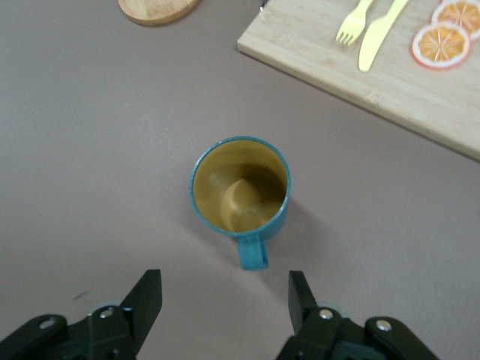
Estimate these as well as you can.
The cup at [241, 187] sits 17.6cm from the gripper's fingertips.
